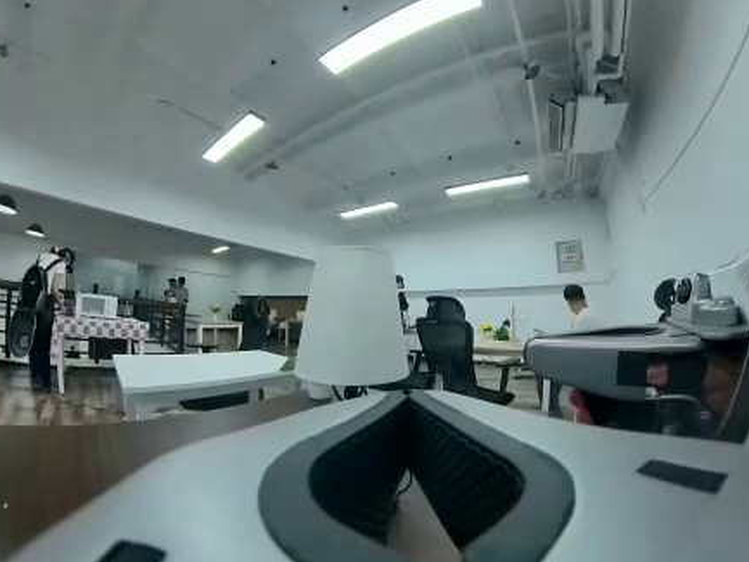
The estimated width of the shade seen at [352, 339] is one hundred nineteen millimetres.
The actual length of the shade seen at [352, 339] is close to one hundred sixty-nine millimetres.
